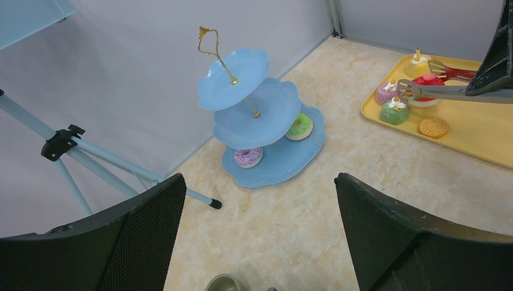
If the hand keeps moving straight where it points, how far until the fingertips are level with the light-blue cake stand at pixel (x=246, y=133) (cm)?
That'd be 28.9 centimetres.

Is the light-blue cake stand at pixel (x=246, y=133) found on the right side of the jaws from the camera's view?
nope

